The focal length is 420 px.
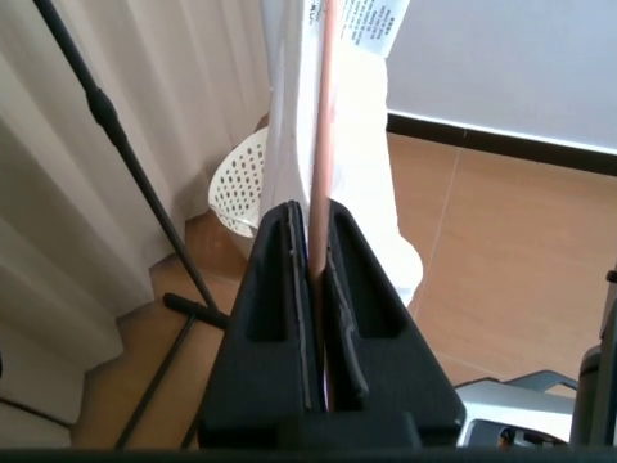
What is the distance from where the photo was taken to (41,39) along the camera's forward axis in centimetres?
71.3

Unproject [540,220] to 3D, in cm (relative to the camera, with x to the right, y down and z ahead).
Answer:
(73.4, -3.6, 138.6)

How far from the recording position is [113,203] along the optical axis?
105.6 centimetres

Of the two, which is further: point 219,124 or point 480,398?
point 219,124

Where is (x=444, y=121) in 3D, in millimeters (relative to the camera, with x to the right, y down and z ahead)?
(492, -405, 1573)

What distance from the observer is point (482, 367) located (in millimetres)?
1147

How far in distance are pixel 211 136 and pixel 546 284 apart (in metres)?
1.103

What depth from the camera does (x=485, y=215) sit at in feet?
4.674

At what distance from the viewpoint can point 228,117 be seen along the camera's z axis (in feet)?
4.468

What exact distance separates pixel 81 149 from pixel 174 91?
320mm

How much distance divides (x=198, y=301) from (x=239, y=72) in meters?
0.750

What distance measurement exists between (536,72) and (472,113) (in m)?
0.242

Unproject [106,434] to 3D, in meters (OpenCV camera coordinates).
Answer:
(-0.545, 0.546, 1.072)

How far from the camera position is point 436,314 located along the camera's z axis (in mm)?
1243

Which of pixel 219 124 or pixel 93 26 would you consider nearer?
pixel 93 26

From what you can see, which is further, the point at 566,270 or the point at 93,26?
the point at 566,270

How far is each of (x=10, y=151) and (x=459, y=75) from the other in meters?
1.293

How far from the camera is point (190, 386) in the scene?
1133 mm

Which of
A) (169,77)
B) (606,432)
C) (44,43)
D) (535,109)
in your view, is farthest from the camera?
(535,109)

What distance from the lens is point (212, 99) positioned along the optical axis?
1.260 meters

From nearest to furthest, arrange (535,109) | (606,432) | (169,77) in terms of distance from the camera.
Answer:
(606,432) → (169,77) → (535,109)

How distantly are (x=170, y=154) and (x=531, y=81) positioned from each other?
3.621 ft

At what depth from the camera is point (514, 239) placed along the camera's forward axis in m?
1.357
